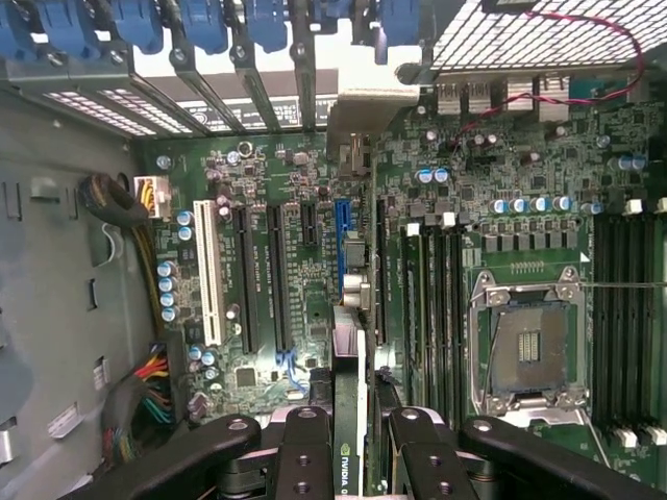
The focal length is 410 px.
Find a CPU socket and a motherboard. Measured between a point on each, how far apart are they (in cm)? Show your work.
CPU socket: at (526, 327), depth ≈ 26.1 cm
Motherboard: at (505, 239), depth ≈ 25.0 cm
Offset across the image ≈ 5.9 cm
Depth offset = 26.1 - 25.0 = 1.1 cm
Straight-line distance = sqrt(offset across the image^2 + depth offset^2) = sqrt(5.9^2 + 1.1^2) = 6.0 cm
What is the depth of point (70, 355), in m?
0.174
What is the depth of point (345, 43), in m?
0.140
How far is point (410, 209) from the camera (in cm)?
24.9
